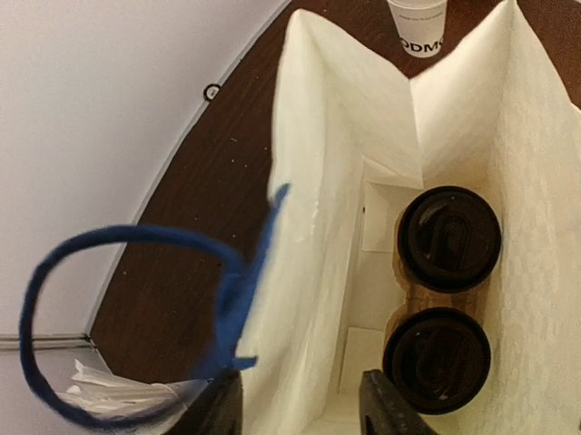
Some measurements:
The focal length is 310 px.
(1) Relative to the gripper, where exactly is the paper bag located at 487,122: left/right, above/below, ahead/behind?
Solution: Right: 12.8 cm, up: 8.0 cm, forward: 12.7 cm.
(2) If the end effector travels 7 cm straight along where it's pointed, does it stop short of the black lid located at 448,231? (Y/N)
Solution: Y.
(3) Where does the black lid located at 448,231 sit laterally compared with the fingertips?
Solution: Right: 11.5 cm.
